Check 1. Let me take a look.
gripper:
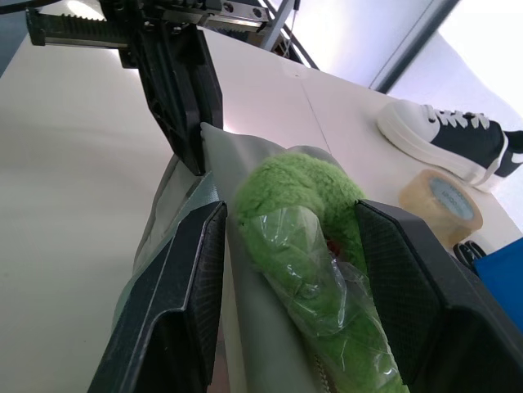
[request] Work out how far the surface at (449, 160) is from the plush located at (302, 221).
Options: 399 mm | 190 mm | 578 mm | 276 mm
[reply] 578 mm
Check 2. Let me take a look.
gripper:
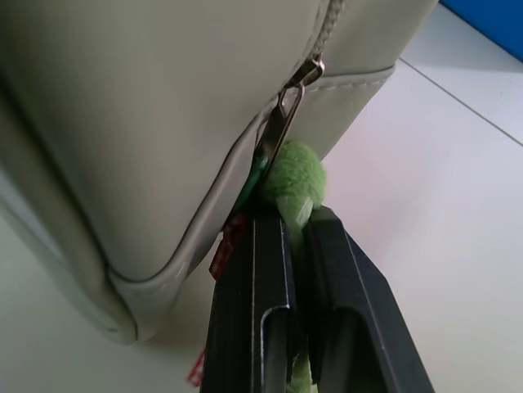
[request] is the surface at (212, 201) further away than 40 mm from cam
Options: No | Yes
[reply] Yes
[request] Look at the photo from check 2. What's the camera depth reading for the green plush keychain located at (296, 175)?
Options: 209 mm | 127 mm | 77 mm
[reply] 77 mm
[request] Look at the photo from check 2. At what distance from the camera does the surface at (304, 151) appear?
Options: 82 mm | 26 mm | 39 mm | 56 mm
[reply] 82 mm
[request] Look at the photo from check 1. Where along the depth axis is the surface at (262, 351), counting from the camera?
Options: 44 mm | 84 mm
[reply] 84 mm
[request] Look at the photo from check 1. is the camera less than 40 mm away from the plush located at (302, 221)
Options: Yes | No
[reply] No
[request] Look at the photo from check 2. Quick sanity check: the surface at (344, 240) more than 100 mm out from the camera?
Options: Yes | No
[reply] No
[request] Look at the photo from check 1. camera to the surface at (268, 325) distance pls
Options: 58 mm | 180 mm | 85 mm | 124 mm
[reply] 85 mm
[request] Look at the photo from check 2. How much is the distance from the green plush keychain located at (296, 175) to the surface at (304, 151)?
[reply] 9 mm
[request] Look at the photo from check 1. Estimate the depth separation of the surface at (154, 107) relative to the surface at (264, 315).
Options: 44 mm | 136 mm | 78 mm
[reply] 78 mm
